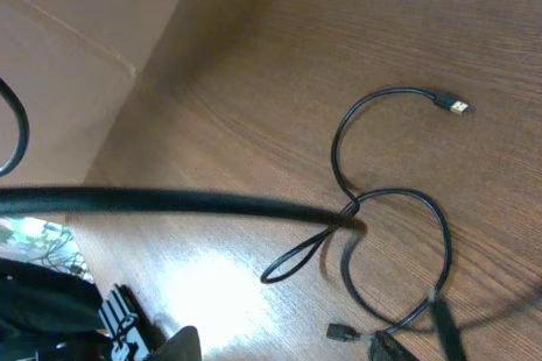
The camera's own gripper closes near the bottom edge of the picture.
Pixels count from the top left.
* **estimated depth of the small plug at pixel (447, 103):** 38.3 centimeters
* **lateral gap from the gripper to the small plug at pixel (447, 103):** 16.0 centimeters to the right
* **wrist cam up-down from the gripper's centerline to the small plug at pixel (447, 103):** 1.0 centimeters up
